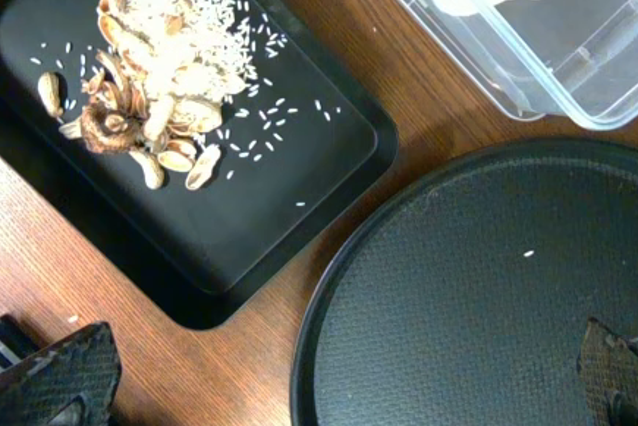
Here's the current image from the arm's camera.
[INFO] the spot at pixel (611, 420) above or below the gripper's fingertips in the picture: below
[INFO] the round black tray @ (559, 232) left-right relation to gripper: right
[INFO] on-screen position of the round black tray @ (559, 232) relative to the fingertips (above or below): above
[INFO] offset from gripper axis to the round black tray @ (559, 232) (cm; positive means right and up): 14.9, -11.5
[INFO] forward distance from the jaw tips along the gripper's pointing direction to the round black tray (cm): 22.0
